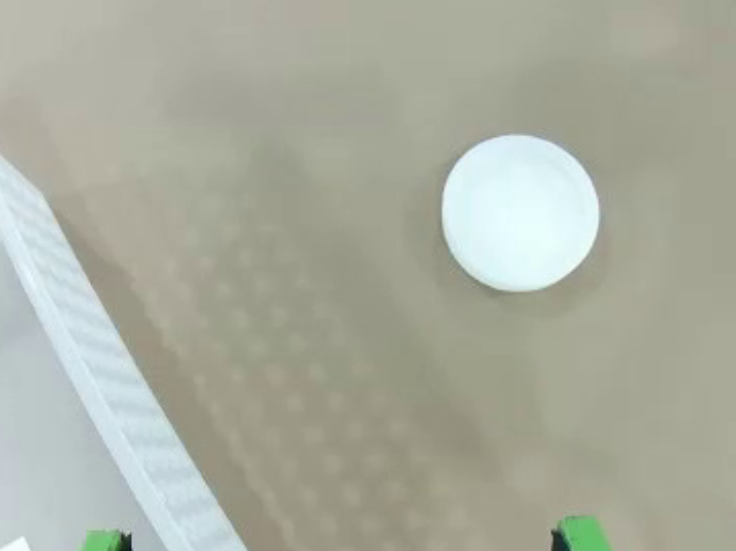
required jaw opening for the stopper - 5.5 cm
